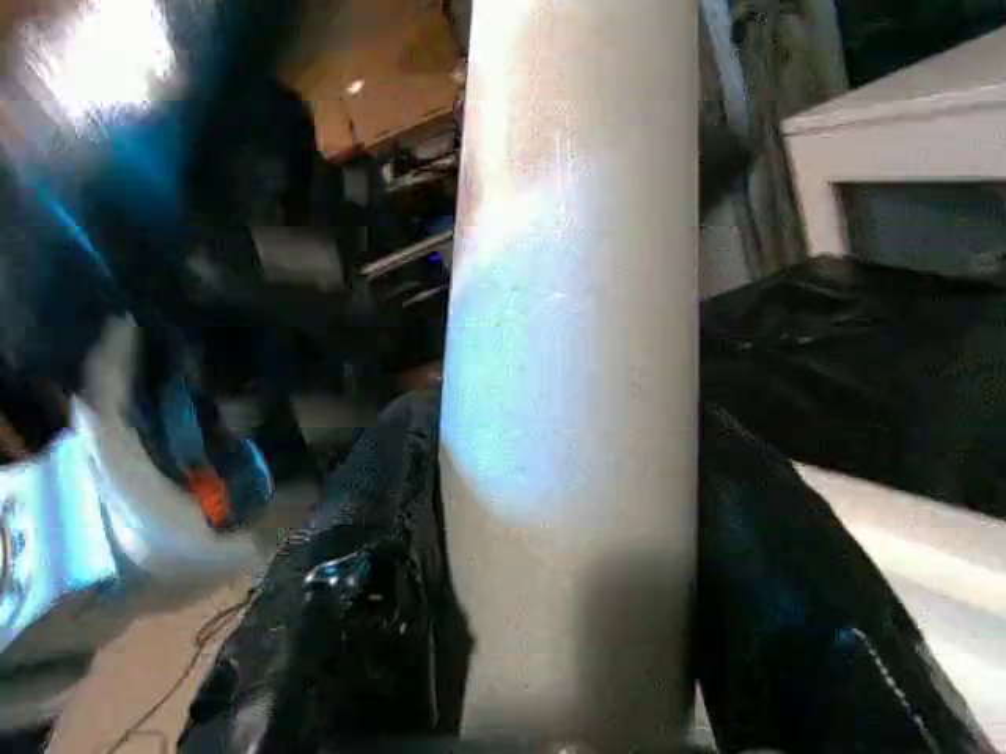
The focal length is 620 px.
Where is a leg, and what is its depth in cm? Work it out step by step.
Pixel: (576, 360)
Edges: (443, 373), (697, 377)
Size in the image = sqrt((697 - 443)^2 + (377 - 373)^2) = 254 px
True size ≈ 3.7 cm
Depth = focal length * true size / size in the image = 620 * 3.7 / 254 = 9.0 cm
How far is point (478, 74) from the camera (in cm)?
10.0
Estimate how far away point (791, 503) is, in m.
0.08
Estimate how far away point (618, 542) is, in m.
0.08
